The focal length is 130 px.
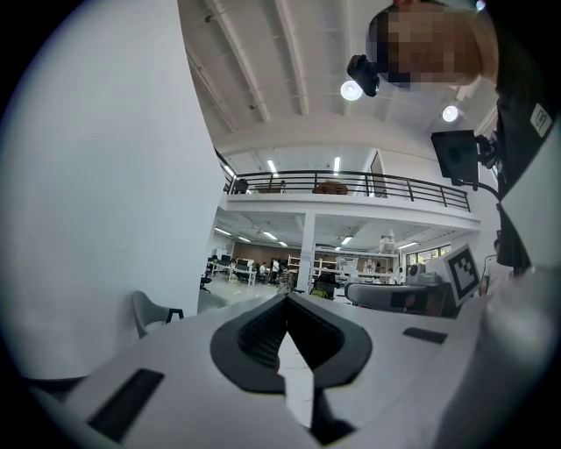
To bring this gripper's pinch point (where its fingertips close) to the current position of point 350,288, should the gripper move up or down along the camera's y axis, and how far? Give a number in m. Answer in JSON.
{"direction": "down", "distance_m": 0.024}

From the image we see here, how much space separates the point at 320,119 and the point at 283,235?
485.1 centimetres

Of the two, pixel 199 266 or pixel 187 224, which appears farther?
pixel 199 266

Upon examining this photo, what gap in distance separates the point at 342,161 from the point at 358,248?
13.228 ft

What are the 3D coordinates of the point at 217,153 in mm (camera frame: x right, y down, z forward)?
(-1802, -2054, 3341)

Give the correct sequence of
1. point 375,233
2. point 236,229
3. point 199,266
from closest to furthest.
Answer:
point 199,266
point 375,233
point 236,229

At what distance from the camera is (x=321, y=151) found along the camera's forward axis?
497.1cm

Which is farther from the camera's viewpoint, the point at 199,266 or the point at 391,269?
the point at 391,269

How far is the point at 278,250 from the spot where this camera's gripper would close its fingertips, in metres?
6.246

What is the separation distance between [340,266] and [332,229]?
1.669 meters

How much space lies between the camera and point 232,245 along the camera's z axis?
6131mm

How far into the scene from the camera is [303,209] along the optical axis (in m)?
3.123

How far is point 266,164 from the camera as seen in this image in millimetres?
6201

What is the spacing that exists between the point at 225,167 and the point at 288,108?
323.4cm

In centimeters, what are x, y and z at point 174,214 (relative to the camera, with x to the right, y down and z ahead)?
(-88.3, -9.0, 93.7)

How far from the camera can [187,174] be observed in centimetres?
101.0

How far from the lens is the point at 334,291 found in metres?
1.942

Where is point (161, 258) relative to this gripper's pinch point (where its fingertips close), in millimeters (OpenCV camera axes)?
(-942, 208, 711)

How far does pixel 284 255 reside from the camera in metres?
6.160

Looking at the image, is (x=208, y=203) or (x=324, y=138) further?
(x=324, y=138)

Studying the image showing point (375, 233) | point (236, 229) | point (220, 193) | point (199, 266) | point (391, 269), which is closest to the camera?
point (199, 266)

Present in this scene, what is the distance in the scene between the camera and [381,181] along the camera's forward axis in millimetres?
2971

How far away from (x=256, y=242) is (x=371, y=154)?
249.06 inches

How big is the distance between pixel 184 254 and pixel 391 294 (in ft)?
4.524

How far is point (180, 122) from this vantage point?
2.651 ft

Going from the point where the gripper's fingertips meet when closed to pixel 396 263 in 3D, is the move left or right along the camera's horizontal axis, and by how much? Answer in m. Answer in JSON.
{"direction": "right", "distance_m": 2.538}

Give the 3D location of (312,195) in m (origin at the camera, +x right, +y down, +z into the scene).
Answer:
(0.767, -0.699, 3.084)
